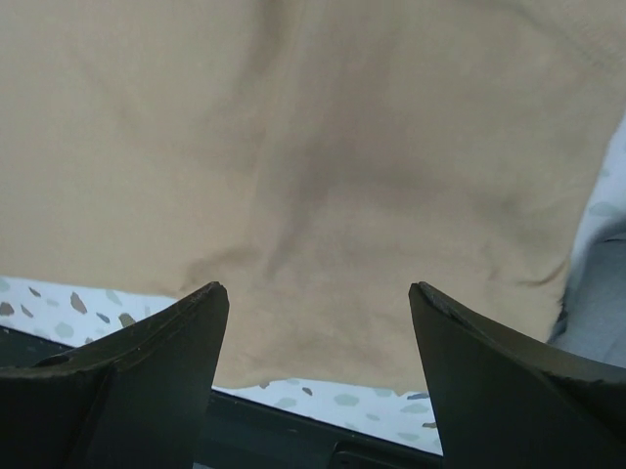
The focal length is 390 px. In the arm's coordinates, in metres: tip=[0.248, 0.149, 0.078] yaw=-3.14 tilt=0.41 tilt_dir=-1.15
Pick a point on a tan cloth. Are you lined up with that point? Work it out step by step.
Tan cloth: pixel (314, 155)
Going straight down, the gripper lands at: (340, 212)
Offset right in the picture ≈ -0.014 m
Offset up in the picture ≈ 0.031 m
Picture right, in the arm's axes = (cos(yaw), sin(yaw)) = (cos(-3.14), sin(-3.14)) = (-1.000, -0.002)
Picture up, in the arm's axes = (-sin(yaw), cos(yaw)) = (0.002, -1.000)
Move = offset right × picture right + offset up × picture up = -0.014 × (-1.000, -0.002) + 0.031 × (0.002, -1.000) = (0.014, -0.031) m
New position = tip + move = (0.248, 0.149) + (0.014, -0.031) = (0.262, 0.118) m
Distance to move = √(0.014² + (-0.031)²) = 0.034 m
Lined up (within 0.02 m)? 0.034 ≥ 0.02, so no
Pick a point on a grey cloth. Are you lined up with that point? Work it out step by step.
Grey cloth: pixel (594, 334)
Going straight down, the gripper lands at: (340, 212)
Offset right in the picture ≈ 0.135 m
Offset up in the picture ≈ -0.048 m
Picture right, in the arm's axes = (cos(yaw), sin(yaw)) = (cos(-3.14), sin(-3.14)) = (-1.000, -0.002)
Picture up, in the arm's axes = (-sin(yaw), cos(yaw)) = (0.002, -1.000)
Move = offset right × picture right + offset up × picture up = 0.135 × (-1.000, -0.002) + (-0.048) × (0.002, -1.000) = (-0.135, 0.048) m
New position = tip + move = (0.248, 0.149) + (-0.135, 0.048) = (0.113, 0.197) m
Distance to move = √((-0.135)² + 0.048²) = 0.143 m
Lined up (within 0.02 m)? 0.143 ≥ 0.02, so no
